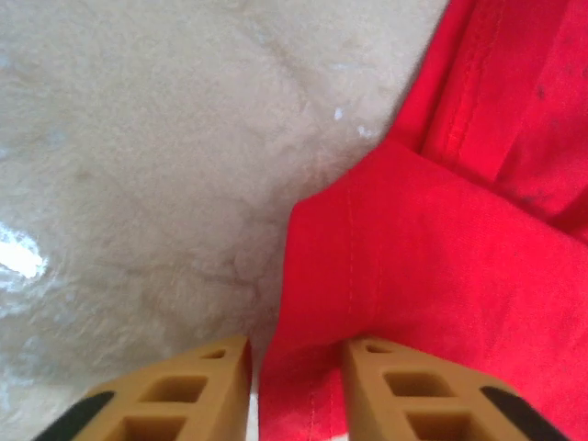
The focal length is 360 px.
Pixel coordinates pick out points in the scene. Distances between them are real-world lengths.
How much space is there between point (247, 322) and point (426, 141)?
7.1 centimetres

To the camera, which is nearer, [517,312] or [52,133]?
[52,133]

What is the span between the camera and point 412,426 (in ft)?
0.191

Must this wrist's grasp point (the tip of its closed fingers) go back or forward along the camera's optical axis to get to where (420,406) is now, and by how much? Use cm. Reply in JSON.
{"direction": "back", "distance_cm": 3.5}

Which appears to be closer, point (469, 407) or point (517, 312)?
point (469, 407)

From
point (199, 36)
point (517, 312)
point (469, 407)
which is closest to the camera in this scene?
point (469, 407)

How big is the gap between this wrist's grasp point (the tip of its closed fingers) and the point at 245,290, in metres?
0.020

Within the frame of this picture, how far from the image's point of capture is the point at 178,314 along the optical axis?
0.305 feet

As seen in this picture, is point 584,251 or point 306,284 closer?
point 306,284

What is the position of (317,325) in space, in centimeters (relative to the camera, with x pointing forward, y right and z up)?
(8.3, 0.6, -2.5)

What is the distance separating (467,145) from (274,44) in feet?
0.192

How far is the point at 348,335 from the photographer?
8.5 centimetres

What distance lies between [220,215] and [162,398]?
4.2 cm

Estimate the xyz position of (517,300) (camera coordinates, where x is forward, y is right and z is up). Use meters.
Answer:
(0.110, 0.071, -0.026)

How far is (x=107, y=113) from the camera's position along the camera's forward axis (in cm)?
7.6

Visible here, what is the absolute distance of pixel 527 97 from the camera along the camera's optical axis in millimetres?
100

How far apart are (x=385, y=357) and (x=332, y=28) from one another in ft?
0.256

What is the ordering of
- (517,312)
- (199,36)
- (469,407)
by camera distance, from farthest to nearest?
1. (517,312)
2. (199,36)
3. (469,407)

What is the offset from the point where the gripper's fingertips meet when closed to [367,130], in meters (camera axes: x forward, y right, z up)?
(0.004, 0.020, 0.058)

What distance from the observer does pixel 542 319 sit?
116 millimetres

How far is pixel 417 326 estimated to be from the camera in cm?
9.1

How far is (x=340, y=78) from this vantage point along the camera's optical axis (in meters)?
0.092

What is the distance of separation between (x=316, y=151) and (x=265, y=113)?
0.65 inches

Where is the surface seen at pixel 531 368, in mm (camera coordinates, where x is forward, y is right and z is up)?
(122, 83, -52)

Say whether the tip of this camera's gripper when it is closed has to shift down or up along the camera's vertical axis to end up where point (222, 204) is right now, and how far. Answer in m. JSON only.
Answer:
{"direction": "up", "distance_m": 0.038}

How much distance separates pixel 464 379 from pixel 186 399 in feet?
0.180

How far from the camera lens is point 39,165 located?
7.5 cm
